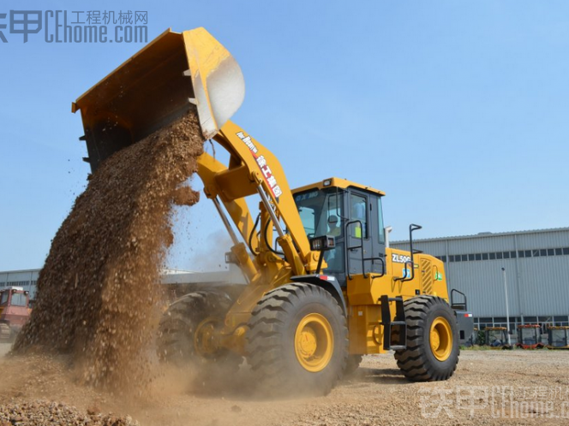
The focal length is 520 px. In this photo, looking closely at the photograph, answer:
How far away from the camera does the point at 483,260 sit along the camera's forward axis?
106ft

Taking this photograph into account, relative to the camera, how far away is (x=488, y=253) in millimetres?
32271

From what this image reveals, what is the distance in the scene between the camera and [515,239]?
31.5 meters

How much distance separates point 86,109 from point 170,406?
3.92m

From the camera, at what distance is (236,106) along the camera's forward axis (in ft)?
20.4

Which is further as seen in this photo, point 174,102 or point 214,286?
point 214,286

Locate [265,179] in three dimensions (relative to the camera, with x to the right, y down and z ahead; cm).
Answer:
(-25, -45, 684)

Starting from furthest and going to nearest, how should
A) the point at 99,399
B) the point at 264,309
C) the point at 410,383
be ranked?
1. the point at 410,383
2. the point at 264,309
3. the point at 99,399

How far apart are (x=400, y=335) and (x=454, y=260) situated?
2735 cm

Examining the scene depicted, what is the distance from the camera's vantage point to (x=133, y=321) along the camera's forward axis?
5.20 metres

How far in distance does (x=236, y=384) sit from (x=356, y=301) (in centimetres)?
210

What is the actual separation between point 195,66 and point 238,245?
271cm

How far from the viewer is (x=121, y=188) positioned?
228 inches

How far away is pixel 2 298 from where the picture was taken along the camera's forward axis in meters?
23.4

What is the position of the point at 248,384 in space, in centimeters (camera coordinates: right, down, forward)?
(-45, 216, 653)

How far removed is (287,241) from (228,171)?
48.4 inches

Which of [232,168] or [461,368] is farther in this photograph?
[461,368]

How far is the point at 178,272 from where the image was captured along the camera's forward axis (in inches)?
294

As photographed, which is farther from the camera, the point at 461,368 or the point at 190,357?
the point at 461,368

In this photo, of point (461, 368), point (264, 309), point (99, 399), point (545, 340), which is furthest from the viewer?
point (545, 340)

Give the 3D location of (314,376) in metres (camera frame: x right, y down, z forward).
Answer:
(0.36, 1.92, 6.08)

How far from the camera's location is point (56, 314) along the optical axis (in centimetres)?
559

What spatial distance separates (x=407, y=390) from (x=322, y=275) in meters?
1.88
